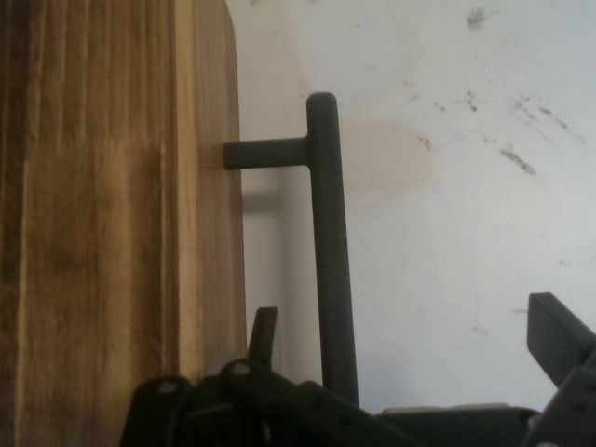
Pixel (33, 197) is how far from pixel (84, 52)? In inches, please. Around 2.2 in
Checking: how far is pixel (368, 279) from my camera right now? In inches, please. Around 12.5 in
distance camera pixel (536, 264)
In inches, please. Around 12.4 in
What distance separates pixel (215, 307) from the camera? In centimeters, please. Around 22.9 cm
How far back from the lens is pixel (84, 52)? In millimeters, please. Around 204 mm
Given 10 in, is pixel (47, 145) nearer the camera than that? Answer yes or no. Yes
